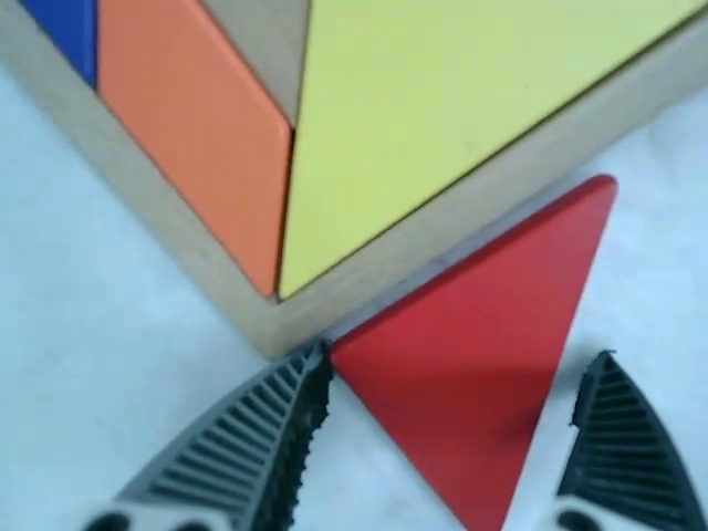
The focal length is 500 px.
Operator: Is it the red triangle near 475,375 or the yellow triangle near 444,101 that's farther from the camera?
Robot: The red triangle.
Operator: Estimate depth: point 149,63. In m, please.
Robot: 0.096 meters.
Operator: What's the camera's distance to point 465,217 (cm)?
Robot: 9.8 centimeters.
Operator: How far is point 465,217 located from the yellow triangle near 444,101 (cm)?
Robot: 2.2 centimeters.
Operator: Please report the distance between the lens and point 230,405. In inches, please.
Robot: 3.8 inches.
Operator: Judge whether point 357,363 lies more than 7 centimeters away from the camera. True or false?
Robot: True.
